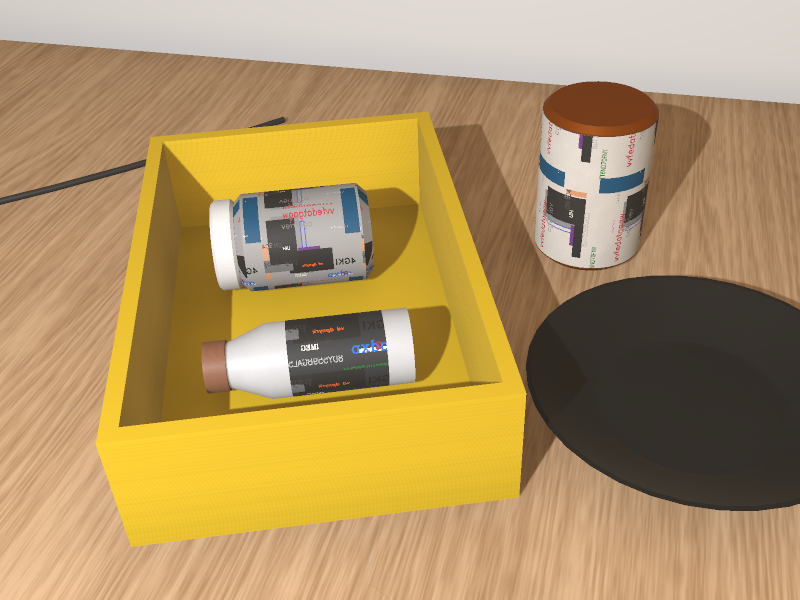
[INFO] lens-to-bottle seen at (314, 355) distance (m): 0.51
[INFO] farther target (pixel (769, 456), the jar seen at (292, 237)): jar seen at (292, 237)
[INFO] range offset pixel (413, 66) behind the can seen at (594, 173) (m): 0.31
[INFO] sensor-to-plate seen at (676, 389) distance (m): 0.53
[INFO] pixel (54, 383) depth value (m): 0.56
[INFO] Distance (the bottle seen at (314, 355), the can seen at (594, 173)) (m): 0.22
